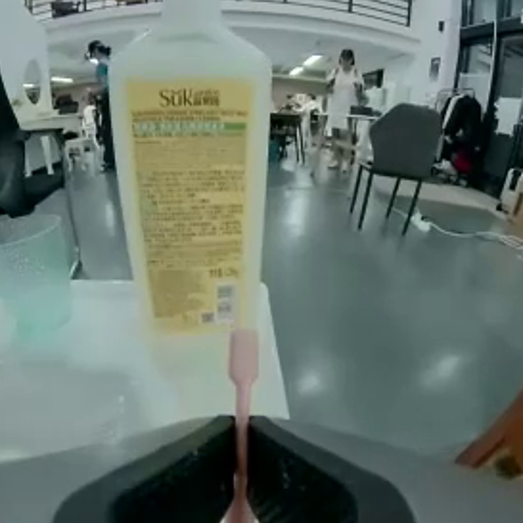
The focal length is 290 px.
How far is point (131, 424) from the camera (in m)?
0.179
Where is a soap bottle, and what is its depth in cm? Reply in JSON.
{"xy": [188, 161], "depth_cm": 16.0}
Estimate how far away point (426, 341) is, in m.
1.045
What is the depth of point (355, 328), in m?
1.108
